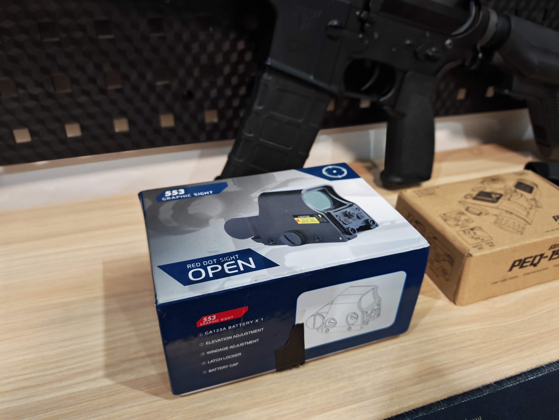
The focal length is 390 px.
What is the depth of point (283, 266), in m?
0.22
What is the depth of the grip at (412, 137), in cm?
39.6
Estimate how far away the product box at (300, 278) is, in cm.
25.5
